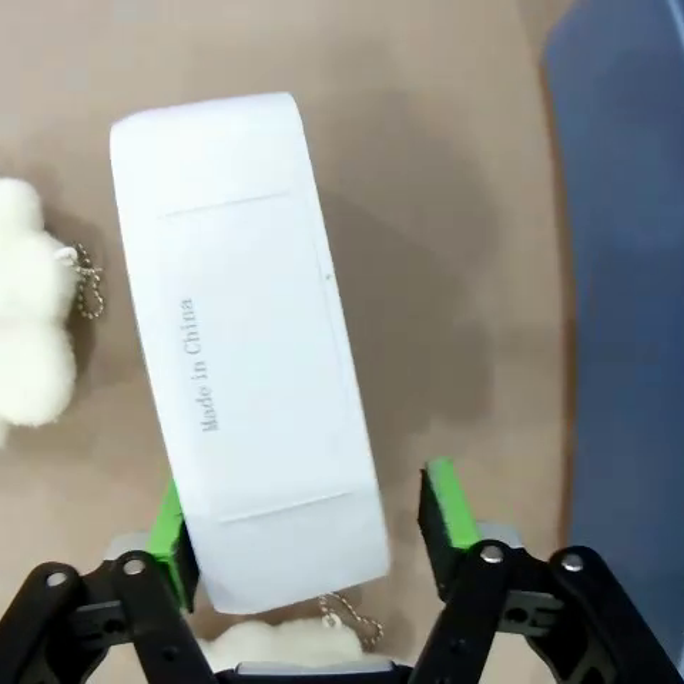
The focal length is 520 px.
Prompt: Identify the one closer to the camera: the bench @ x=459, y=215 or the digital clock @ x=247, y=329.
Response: digital clock

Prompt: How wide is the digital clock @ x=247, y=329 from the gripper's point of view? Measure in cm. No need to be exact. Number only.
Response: 5

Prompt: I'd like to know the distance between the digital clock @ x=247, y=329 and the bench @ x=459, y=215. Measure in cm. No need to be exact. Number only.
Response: 11

